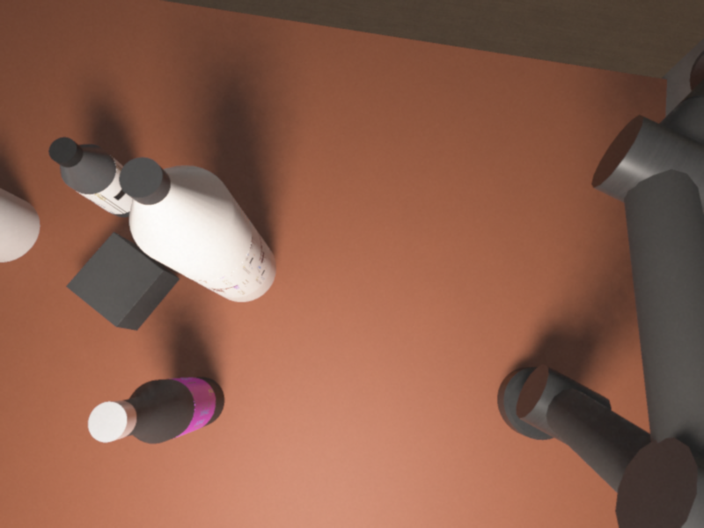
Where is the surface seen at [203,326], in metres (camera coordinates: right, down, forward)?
(-0.192, 0.080, 0.616)

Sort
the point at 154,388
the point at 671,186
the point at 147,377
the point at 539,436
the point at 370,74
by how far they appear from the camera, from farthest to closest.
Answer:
the point at 370,74
the point at 147,377
the point at 539,436
the point at 154,388
the point at 671,186

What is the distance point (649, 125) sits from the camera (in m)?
0.36

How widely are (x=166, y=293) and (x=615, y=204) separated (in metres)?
0.61

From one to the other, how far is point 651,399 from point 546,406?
0.626 ft

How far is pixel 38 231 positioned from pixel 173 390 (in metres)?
0.35

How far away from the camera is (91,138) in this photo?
2.211ft

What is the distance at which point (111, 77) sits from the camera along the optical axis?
695 mm

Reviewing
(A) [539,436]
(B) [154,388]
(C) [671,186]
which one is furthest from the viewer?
(A) [539,436]

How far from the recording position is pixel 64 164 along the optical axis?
51.3cm

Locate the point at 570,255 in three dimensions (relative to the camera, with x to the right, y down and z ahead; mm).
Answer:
(292, -11, 634)

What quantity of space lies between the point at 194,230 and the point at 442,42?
63.73 inches

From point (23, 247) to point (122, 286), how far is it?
0.18m

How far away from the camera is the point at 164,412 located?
43.2cm

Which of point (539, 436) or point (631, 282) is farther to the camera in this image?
point (631, 282)

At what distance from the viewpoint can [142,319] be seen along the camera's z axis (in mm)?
606

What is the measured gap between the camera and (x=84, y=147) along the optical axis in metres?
0.54

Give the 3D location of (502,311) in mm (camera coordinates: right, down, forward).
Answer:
(195, 61, 619)

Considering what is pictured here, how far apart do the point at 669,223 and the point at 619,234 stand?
341 mm

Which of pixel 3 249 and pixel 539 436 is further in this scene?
pixel 3 249

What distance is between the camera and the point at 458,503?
569mm

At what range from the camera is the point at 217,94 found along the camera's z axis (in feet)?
2.26
